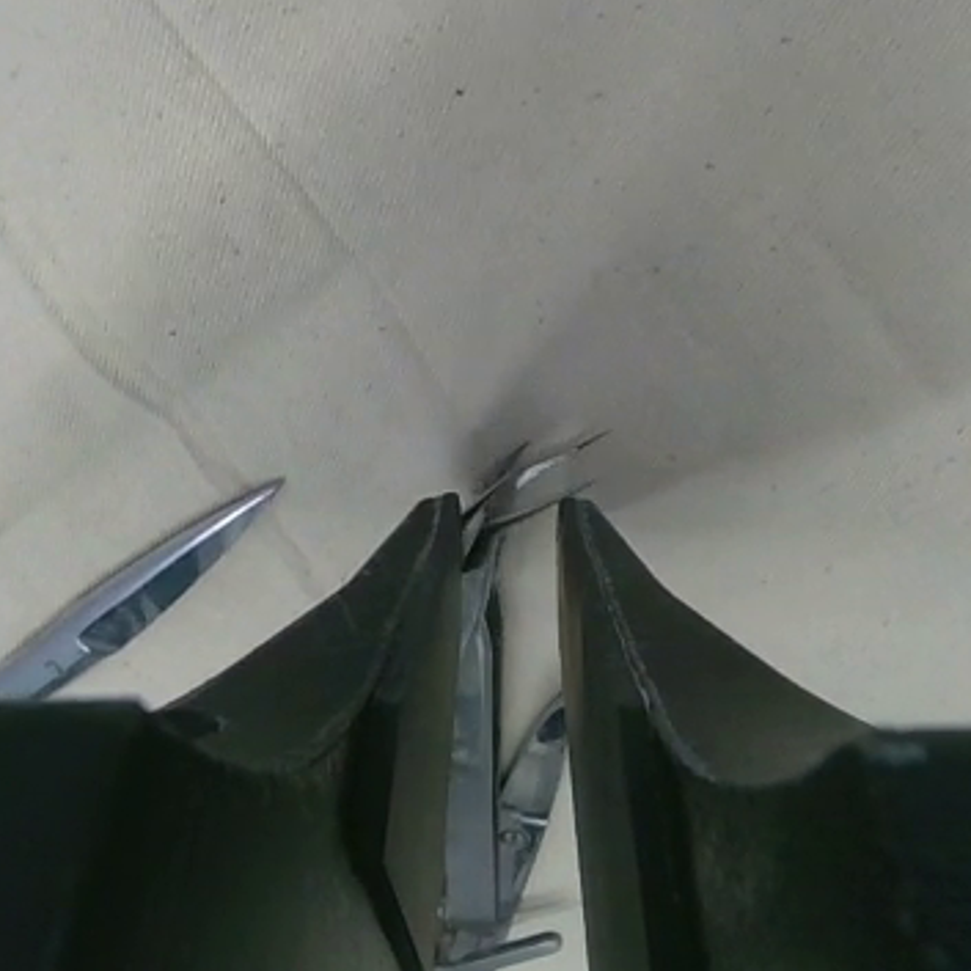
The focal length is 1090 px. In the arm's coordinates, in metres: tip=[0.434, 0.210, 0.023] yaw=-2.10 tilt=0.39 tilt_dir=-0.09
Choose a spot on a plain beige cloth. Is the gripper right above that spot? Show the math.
Plain beige cloth: at (149, 116)
Going straight down, the gripper lands at: (515, 498)
Gap right in the image ~ -0.044 m
Gap up in the image ~ 0.054 m
Image right, in the arm's axes = (cos(yaw), sin(yaw)) = (cos(-2.10), sin(-2.10)) = (-0.505, -0.863)
Image up, in the arm's axes = (-sin(yaw), cos(yaw)) = (0.863, -0.505)
Move = gap right * image right + gap up * image up = -0.044 * (-0.505, -0.863) + 0.054 * (0.863, -0.505) = (0.069, 0.011) m
Target = tip + move = (0.434, 0.210) + (0.069, 0.011) = (0.503, 0.221) m
Distance to move = sqrt(0.069**2 + 0.011**2) = 0.070 m
Lined up (within 0.02 m)? 0.070 >= 0.02, so no
